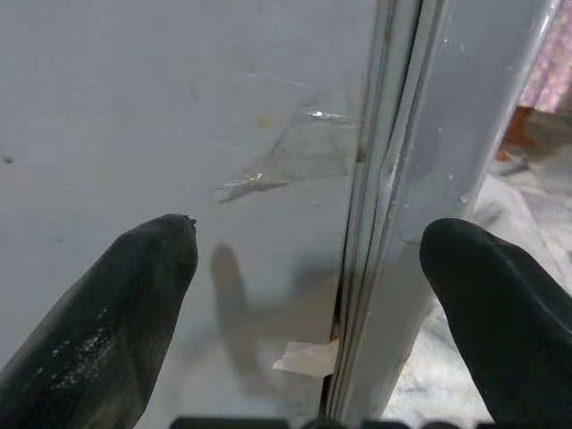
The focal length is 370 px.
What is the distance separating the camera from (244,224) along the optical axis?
0.509ft

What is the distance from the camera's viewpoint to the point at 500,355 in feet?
0.232

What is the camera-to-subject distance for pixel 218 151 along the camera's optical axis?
0.442 feet

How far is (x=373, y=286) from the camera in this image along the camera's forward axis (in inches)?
6.59

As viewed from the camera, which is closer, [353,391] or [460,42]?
[460,42]

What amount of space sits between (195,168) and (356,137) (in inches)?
2.42

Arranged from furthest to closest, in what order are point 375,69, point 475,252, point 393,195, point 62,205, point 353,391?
point 353,391 → point 62,205 → point 393,195 → point 375,69 → point 475,252

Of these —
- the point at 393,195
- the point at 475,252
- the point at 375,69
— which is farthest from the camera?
the point at 393,195

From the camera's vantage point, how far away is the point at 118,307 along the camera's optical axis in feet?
0.203

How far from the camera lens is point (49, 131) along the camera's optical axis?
0.137m

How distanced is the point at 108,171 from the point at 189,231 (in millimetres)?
70

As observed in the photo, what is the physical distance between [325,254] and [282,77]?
0.077m

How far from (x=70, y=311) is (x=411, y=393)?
88.4 centimetres

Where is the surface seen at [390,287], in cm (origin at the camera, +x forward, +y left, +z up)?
(16.5, -4.6, -3.3)

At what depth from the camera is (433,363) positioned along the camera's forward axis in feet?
2.776

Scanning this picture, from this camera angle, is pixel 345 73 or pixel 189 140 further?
pixel 189 140

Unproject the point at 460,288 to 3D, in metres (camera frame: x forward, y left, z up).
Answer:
(0.084, -0.040, -0.017)

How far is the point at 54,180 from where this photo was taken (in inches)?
5.97

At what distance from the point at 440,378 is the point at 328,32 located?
35.36 inches

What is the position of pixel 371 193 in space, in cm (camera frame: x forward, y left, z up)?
(13.5, -3.1, 0.7)

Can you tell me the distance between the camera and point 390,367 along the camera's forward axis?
0.700 feet

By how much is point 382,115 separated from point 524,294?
0.228 ft
